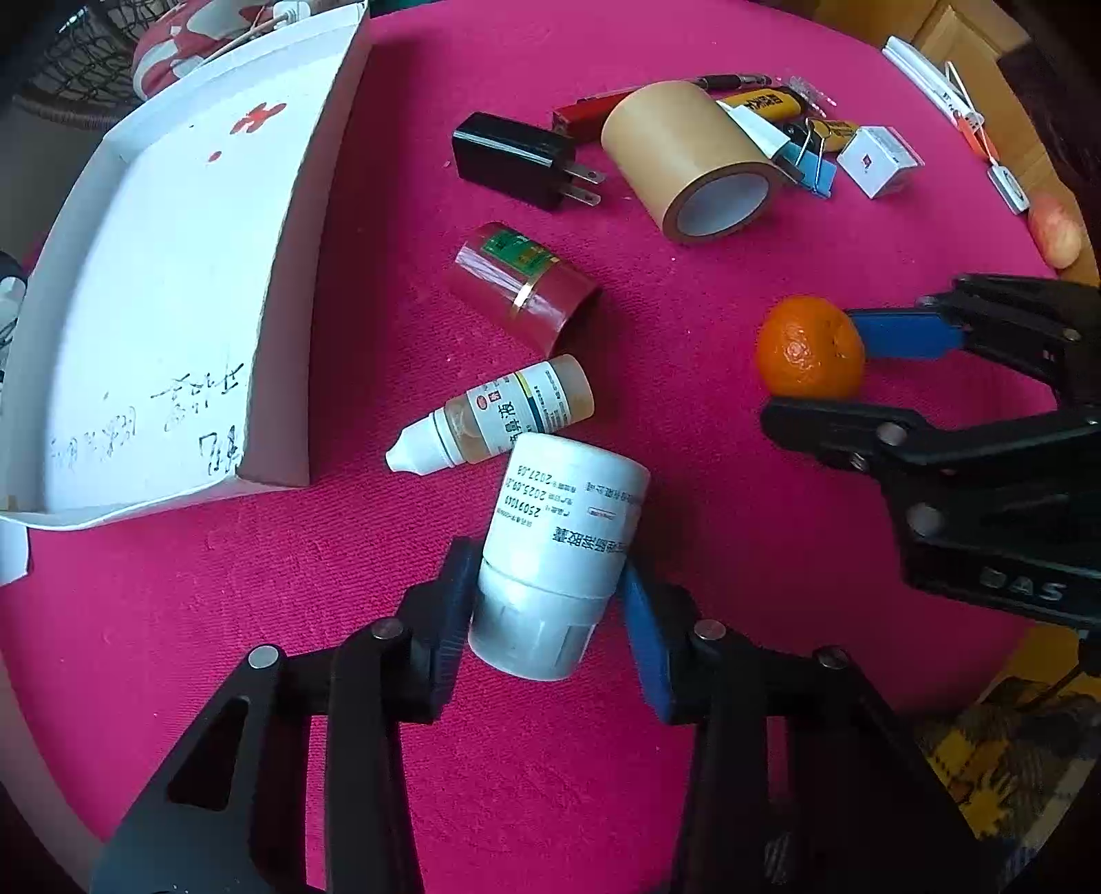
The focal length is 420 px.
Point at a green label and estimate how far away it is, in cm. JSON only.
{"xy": [525, 256], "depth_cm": 11.3}
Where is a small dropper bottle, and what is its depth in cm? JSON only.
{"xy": [548, 395], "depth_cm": 11.4}
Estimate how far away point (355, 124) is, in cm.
14.7
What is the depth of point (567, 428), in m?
0.129
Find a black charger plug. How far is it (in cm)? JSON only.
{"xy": [525, 162], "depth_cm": 11.8}
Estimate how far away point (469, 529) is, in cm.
12.4
